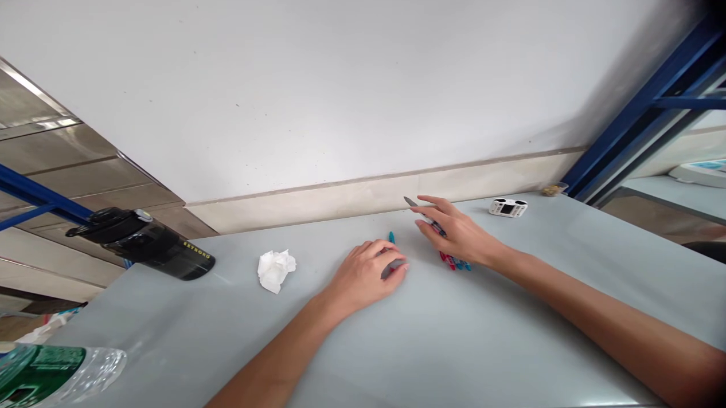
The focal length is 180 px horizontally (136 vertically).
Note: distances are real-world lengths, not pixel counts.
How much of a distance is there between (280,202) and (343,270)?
279 millimetres

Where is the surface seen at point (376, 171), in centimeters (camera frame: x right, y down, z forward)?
(3.0, -9.9, 42.5)

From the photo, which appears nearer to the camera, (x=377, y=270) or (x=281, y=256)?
(x=377, y=270)

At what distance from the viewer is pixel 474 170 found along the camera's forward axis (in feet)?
1.473

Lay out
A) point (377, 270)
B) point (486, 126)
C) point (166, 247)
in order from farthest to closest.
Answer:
point (486, 126)
point (166, 247)
point (377, 270)

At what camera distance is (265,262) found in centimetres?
35.0

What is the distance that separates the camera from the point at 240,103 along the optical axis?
11.46 inches

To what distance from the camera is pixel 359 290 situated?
261 millimetres

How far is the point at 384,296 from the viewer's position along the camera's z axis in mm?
281

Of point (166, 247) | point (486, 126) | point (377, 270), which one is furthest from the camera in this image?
point (486, 126)

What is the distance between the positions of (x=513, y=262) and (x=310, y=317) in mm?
287

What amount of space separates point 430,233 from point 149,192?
0.905 metres

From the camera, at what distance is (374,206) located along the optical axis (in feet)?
1.560

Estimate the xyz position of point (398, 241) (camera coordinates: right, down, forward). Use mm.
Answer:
(76, 109, 409)

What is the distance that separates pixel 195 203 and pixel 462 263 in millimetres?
640

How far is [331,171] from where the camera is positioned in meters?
0.415

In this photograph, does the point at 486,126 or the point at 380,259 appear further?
the point at 486,126

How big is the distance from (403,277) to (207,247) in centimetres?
48.5

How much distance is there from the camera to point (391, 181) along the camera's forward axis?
447 mm

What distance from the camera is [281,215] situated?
1.575 ft

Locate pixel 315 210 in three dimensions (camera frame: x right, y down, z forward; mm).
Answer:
(-128, 23, 472)

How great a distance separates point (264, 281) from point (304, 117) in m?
0.411
